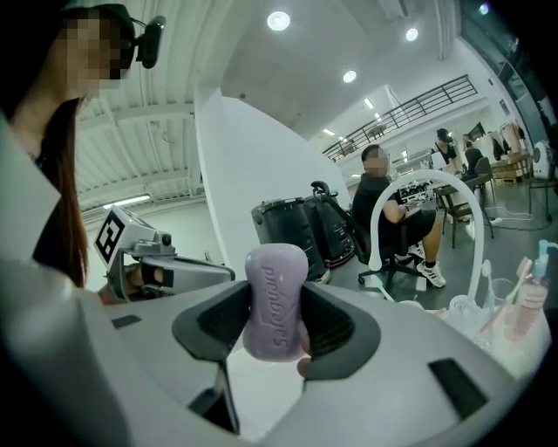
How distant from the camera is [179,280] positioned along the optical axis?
0.119 metres

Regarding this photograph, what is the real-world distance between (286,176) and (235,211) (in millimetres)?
1674

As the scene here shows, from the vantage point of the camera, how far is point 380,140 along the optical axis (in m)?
3.768

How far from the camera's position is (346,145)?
5.200m

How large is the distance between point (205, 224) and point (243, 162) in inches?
117.22

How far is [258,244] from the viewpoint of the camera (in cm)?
89.7

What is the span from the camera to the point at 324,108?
177.59 inches

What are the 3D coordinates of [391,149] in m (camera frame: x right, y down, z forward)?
(4.158, -2.550, 3.563)

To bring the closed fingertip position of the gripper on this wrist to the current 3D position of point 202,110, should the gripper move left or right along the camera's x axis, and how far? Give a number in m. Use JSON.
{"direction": "left", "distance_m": 0.617}

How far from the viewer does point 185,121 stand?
55.25 inches

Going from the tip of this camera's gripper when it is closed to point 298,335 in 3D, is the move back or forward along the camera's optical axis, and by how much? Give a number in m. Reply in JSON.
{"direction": "back", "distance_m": 0.026}

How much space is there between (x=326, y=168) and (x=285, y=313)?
3742 mm

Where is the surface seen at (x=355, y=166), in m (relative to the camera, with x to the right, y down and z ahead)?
(3.427, -2.361, 5.106)

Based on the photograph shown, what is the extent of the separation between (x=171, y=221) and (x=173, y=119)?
3063mm

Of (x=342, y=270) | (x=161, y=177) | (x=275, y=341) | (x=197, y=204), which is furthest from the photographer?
(x=197, y=204)

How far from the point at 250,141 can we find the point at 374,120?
18.052 feet

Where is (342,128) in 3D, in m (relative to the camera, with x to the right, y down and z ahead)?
(3.067, -4.332, 5.177)

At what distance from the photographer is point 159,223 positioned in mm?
3115

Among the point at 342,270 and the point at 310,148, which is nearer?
the point at 342,270

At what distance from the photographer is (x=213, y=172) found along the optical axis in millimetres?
804

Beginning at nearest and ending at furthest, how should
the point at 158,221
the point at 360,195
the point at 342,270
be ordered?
the point at 360,195
the point at 342,270
the point at 158,221

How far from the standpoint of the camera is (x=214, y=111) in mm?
875

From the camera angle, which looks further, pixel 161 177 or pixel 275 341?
pixel 161 177

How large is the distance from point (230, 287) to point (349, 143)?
6.928m

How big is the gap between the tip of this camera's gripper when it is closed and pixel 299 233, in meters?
1.228

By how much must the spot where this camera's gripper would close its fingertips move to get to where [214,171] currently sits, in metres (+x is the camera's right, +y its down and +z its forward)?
(-0.423, -0.377, 0.701)

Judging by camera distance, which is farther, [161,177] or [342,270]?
[161,177]
